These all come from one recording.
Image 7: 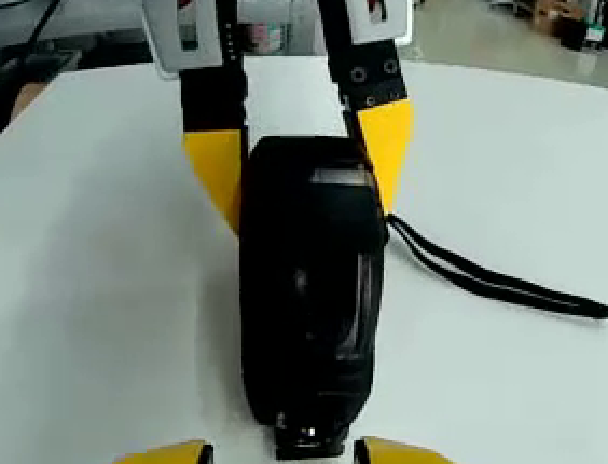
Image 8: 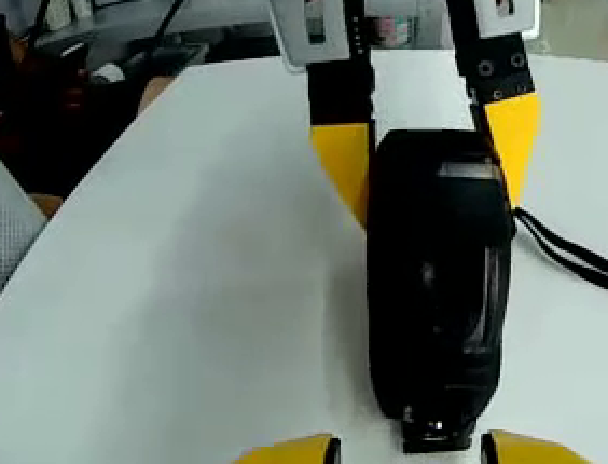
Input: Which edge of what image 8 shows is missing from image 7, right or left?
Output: left
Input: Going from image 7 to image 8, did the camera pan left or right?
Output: left
